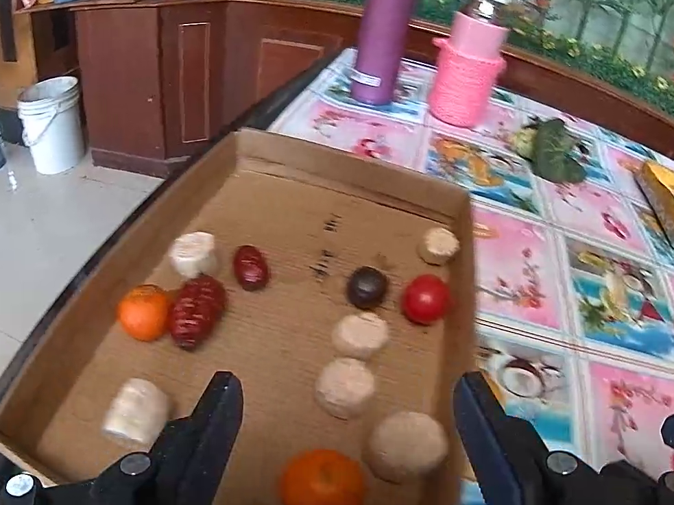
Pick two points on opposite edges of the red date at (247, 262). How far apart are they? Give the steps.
Real size ≈ 3.0 cm
Opposite edges: (239, 246), (260, 288)
Apparent size = √((260 - 239)² + (288 - 246)²) = 47 px
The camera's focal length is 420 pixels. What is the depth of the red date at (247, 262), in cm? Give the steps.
Depth = focal length × real size / apparent size = 420 × 3.0 / 47 = 26.8 cm
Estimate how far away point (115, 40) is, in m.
1.185
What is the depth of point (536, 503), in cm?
6.6
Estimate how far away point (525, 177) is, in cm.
44.9
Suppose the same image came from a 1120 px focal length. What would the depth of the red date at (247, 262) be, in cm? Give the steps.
Depth = focal length × real size / apparent size = 1120 × 3.0 / 47 = 71.5 cm
